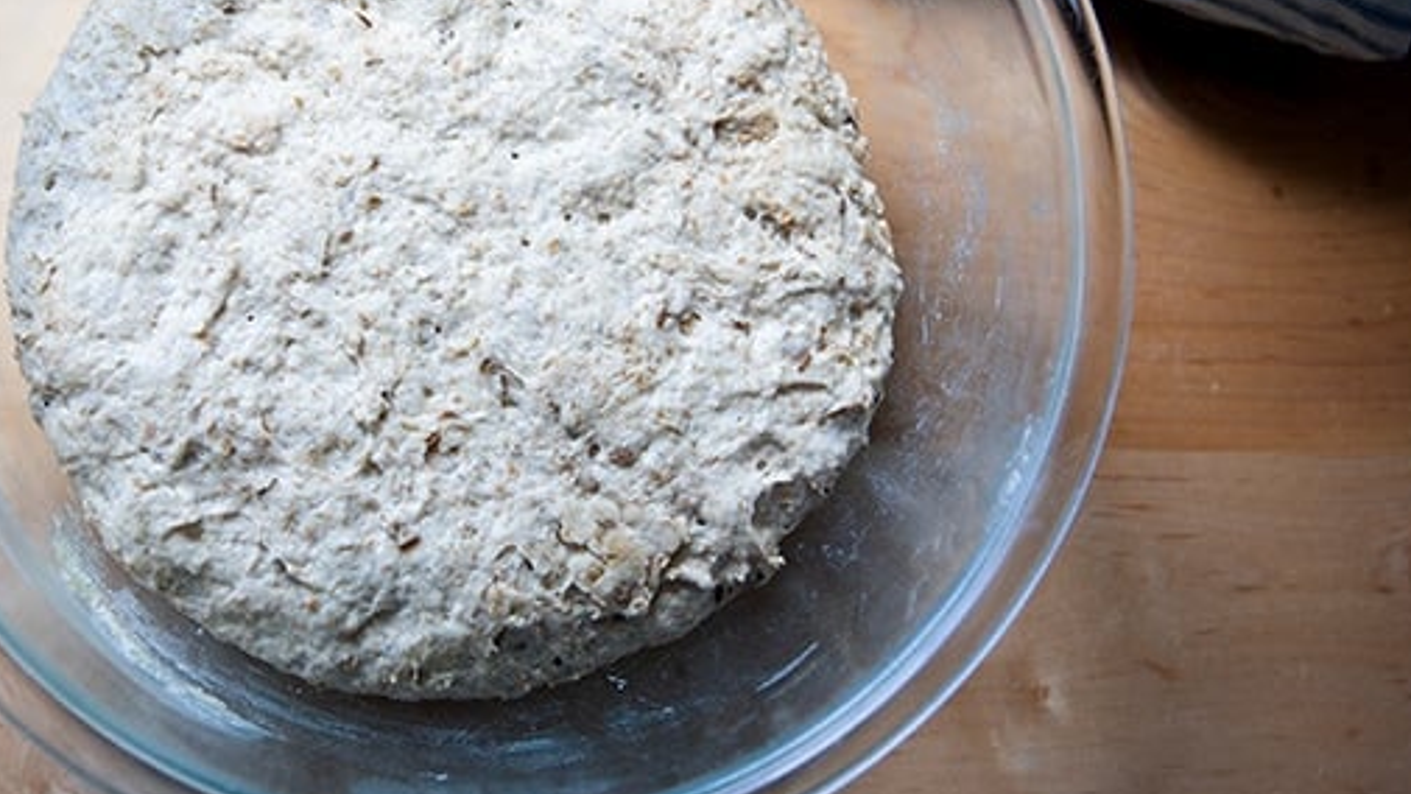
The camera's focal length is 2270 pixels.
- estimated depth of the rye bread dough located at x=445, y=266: 46.2 cm
